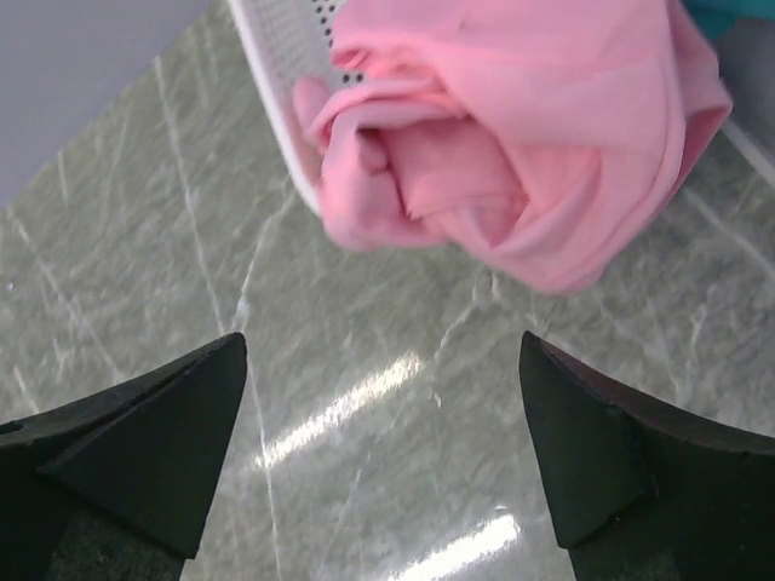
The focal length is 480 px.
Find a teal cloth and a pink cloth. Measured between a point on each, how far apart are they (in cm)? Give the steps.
Teal cloth: pixel (715, 17), depth ≈ 22.3 cm
Pink cloth: pixel (523, 132), depth ≈ 20.9 cm
Gap in the image plane ≈ 11.2 cm
Depth gap = 22.3 − 20.9 = 1.4 cm
Total distance = √(gap in the image plane² + depth gap²) = √(11.2² + 1.4²) = 11.3 cm
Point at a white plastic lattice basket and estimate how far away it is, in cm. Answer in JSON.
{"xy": [283, 33], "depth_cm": 36.3}
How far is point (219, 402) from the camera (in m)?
0.127
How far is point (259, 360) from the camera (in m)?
0.402
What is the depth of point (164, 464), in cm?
9.8
